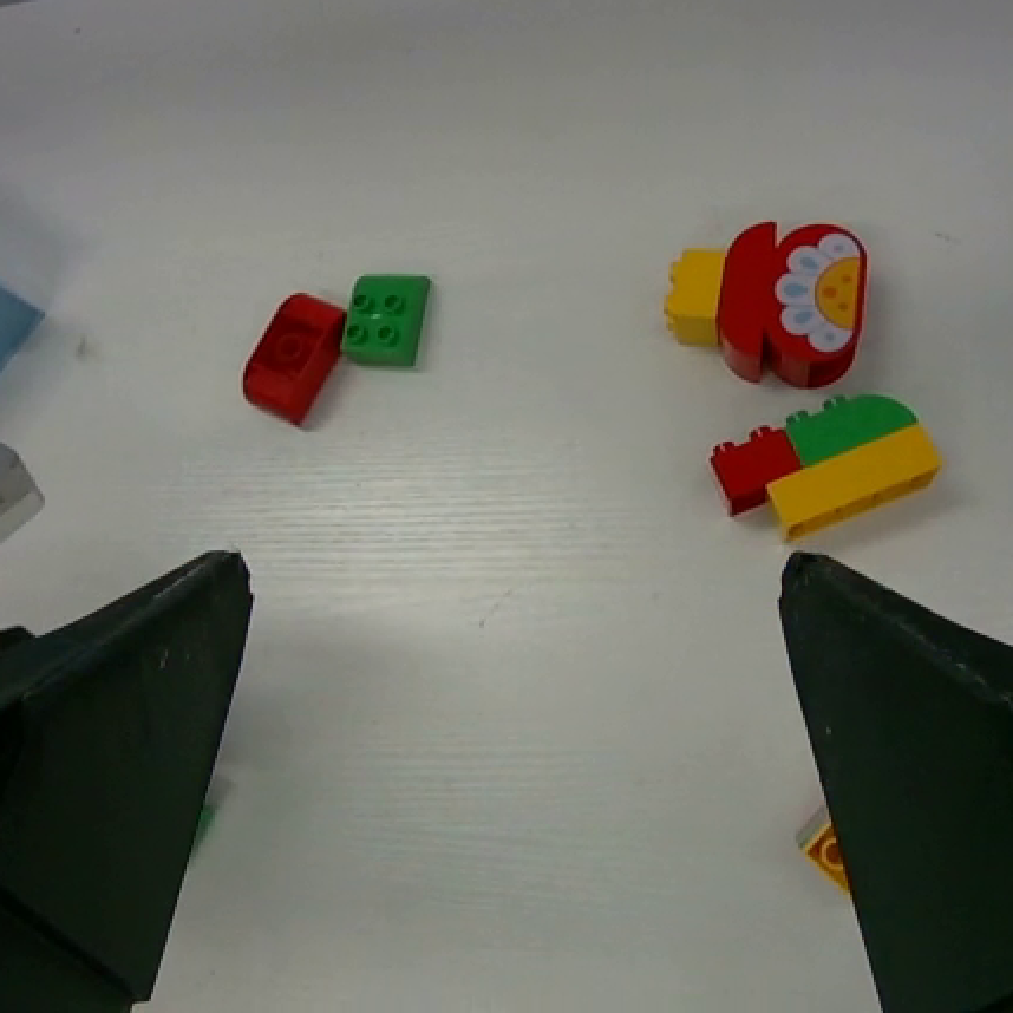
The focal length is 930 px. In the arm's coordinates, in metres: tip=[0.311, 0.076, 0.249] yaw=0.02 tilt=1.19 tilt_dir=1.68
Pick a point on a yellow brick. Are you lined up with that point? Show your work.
Yellow brick: pixel (898, 463)
Spot straight below the gripper: (659, 685)
Offset right in the image ≈ 0.098 m
Offset up in the image ≈ 0.078 m
Image right, in the arm's axes = (cos(yaw), sin(yaw)) = (cos(0.02), sin(0.02)) = (1.000, 0.020)
Image up, in the arm's axes = (-sin(yaw), cos(yaw)) = (-0.020, 1.000)
Move = offset right × image right + offset up × image up = 0.098 × (1.000, 0.020) + 0.078 × (-0.020, 1.000) = (0.096, 0.080) m
Goal = tip + move = (0.311, 0.076) + (0.096, 0.080) = (0.407, 0.156) m
Distance to move = √(0.096² + 0.080²) = 0.125 m
Lined up (within 0.02 m)? 0.125 ≥ 0.02, so no
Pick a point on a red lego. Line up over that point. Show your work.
Red lego: pixel (289, 369)
Spot straight below the gripper: (659, 685)
Offset right in the image ≈ -0.168 m
Offset up in the image ≈ 0.150 m
Image right, in the arm's axes = (cos(yaw), sin(yaw)) = (cos(0.02), sin(0.02)) = (1.000, 0.020)
Image up, in the arm's axes = (-sin(yaw), cos(yaw)) = (-0.020, 1.000)
Move = offset right × image right + offset up × image up = -0.168 × (1.000, 0.020) + 0.150 × (-0.020, 1.000) = (-0.171, 0.147) m
Goal = tip + move = (0.311, 0.076) + (-0.171, 0.147) = (0.140, 0.223) m
Distance to move = √((-0.171)² + 0.147²) = 0.225 m
Already lined up (within 0.02 m)? 0.225 ≥ 0.02, so no
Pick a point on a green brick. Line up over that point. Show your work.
Green brick: pixel (383, 334)
Spot straight below the gripper: (659, 685)
Offset right in the image ≈ -0.120 m
Offset up in the image ≈ 0.162 m
Image right, in the arm's axes = (cos(yaw), sin(yaw)) = (cos(0.02), sin(0.02)) = (1.000, 0.020)
Image up, in the arm's axes = (-sin(yaw), cos(yaw)) = (-0.020, 1.000)
Move = offset right × image right + offset up × image up = -0.120 × (1.000, 0.020) + 0.162 × (-0.020, 1.000) = (-0.123, 0.160) m
Goal = tip + move = (0.311, 0.076) + (-0.123, 0.160) = (0.188, 0.236) m
Distance to move = √((-0.123)² + 0.160²) = 0.202 m
Already lined up (within 0.02 m)? 0.202 ≥ 0.02, so no
